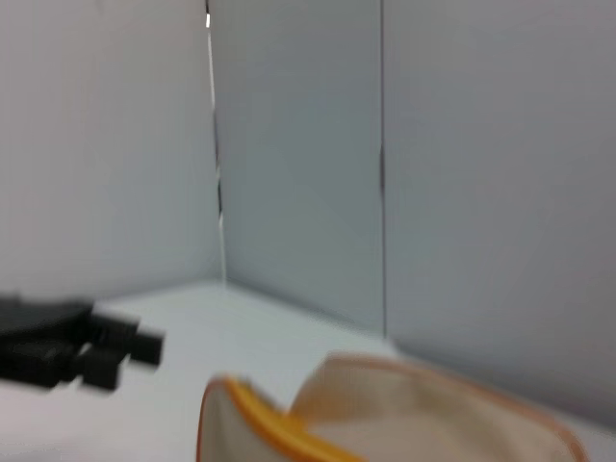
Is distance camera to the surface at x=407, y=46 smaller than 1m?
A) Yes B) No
A
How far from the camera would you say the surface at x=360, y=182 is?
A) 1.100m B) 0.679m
B
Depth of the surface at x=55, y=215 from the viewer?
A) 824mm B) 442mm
A
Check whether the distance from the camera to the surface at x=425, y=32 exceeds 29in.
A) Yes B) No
B
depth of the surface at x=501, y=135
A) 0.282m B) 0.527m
B
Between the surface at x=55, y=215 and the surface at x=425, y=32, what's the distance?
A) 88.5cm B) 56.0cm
B
